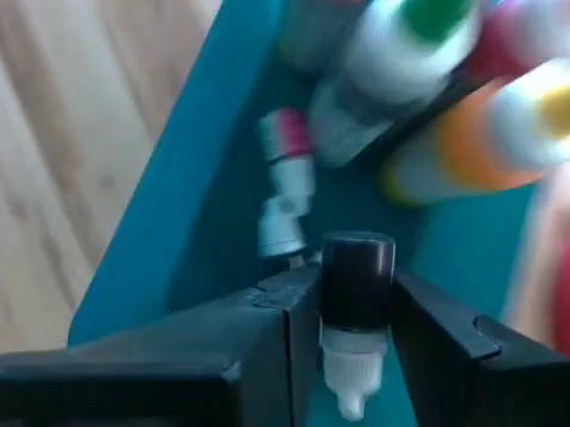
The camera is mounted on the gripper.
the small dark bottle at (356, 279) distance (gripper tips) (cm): 1.5
